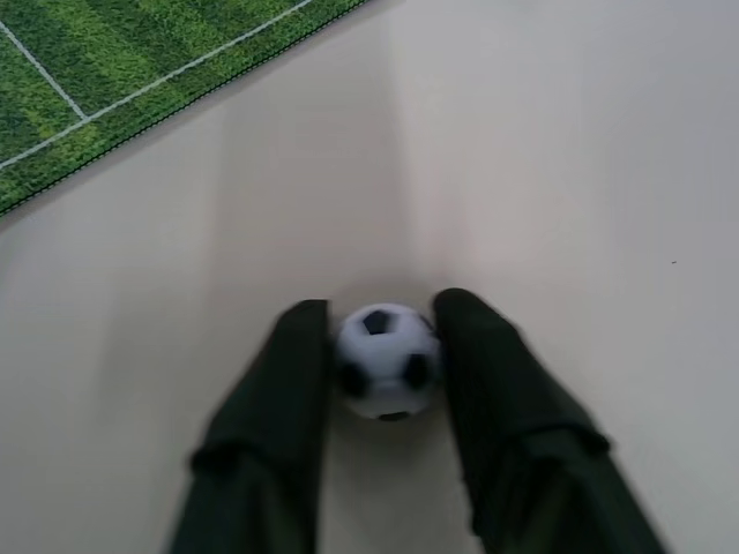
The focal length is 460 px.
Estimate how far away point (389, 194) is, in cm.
11.6
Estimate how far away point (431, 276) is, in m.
0.108
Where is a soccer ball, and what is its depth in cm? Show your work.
Pixel: (388, 359)
Edges: (384, 304), (393, 419)
Span in pixels = sqrt((393 - 384)^2 + (419 - 304)^2) = 115 px
Actual span: about 2.1 cm
Depth = focal length * actual span / span in pixels = 460 * 2.1 / 115 = 8.4 cm
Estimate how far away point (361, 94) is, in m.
0.127
